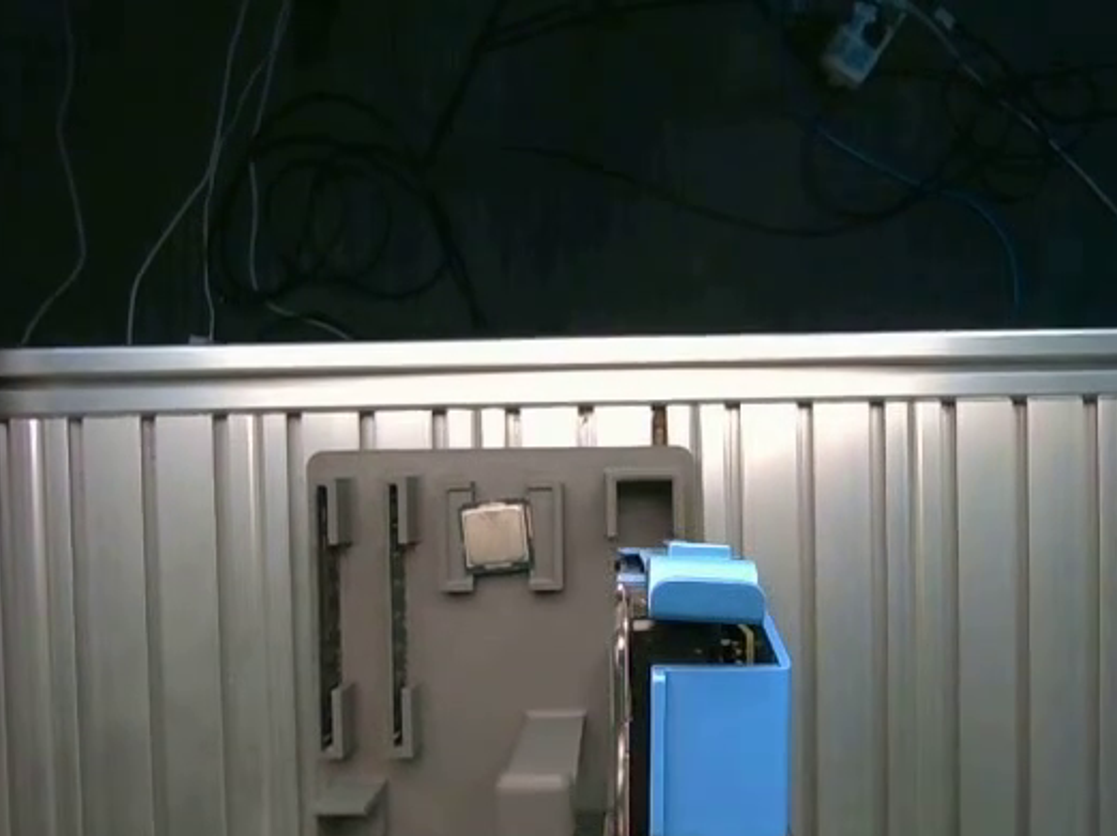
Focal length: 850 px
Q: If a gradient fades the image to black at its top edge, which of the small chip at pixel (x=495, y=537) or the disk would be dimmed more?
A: The small chip
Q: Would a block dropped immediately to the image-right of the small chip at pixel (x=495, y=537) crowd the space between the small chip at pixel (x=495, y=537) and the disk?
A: Yes
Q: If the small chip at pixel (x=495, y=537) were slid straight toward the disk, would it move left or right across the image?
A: Right
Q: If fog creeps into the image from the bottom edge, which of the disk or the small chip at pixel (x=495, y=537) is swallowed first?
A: The disk
